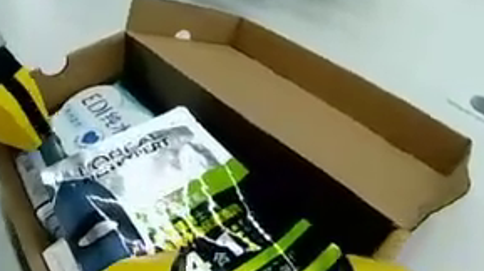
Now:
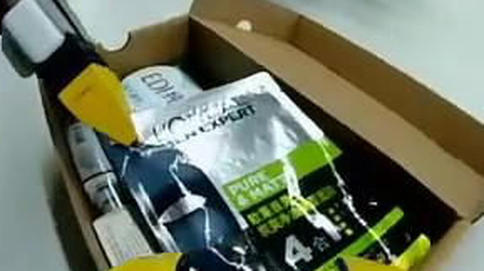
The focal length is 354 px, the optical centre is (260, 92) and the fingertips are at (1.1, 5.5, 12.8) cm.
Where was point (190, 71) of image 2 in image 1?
[130, 88]
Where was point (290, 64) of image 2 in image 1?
[226, 73]
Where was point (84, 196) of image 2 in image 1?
[36, 225]
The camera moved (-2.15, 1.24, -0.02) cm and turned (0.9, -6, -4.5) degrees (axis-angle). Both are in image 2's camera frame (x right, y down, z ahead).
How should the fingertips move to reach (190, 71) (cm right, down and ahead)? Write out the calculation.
Same point in image 1: (130, 88)
Lens distortion: too large to triangulate
Depth by eye ≈ 34.0 cm
Right of the camera = (x − centre x) × depth / focal length = (190 − 260) × 34.0 / 354 = -6.7 cm
Down from the camera = (y − centre y) × depth / focal length = (71 − 92) × 34.0 / 354 = -2.0 cm
From the fingertips = (right, down, depth) − fingertips = (-6.7, -2.0, 34.0) − (1.1, 5.5, 12.8) = (-7.8, -7.5, 21.2) cm
Between the fingers? no
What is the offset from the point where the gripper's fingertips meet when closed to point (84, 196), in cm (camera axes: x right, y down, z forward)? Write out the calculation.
Same point in image 1: (36, 225)
Lens distortion: too large to triangulate
Depth by eye ≈ 21.1 cm
Right of the camera ≈ -11.9 cm
Down from the camera ≈ 7.0 cm
From the fingertips = (right, down, depth) − fingertips = (-11.9, 7.0, 21.1) − (1.1, 5.5, 12.8) = (-13.0, 1.5, 8.3) cm
Between the fingers? no
